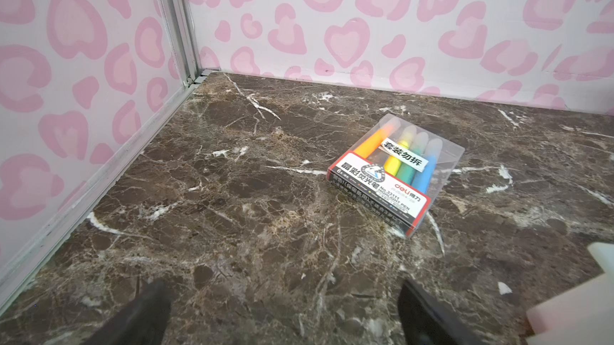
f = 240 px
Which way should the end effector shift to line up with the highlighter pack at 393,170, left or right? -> right
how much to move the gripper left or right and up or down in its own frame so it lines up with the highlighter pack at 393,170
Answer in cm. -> 12.1 centimeters right, then 3.8 centimeters down
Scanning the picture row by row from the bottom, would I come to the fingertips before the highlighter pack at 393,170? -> yes
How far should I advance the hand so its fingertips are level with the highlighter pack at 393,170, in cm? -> 15.7 centimeters
